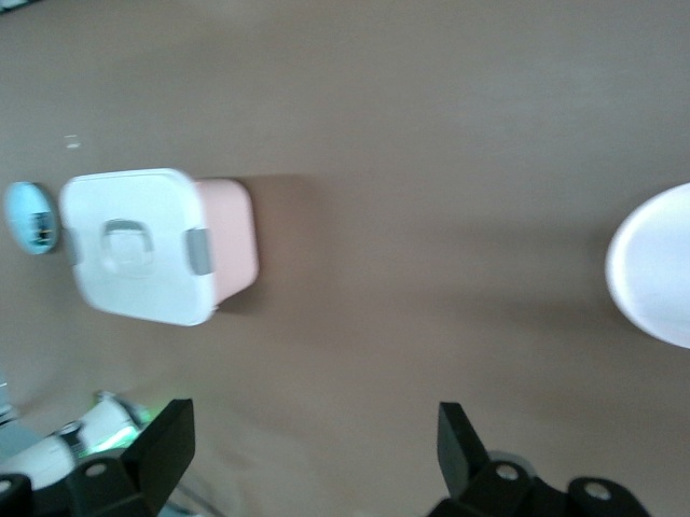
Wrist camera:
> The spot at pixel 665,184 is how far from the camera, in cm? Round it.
approx. 45 centimetres
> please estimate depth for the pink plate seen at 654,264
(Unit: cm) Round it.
approx. 46 centimetres
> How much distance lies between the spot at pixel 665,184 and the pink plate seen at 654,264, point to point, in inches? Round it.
approx. 3 inches
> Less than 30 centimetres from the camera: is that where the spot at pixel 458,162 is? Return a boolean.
false
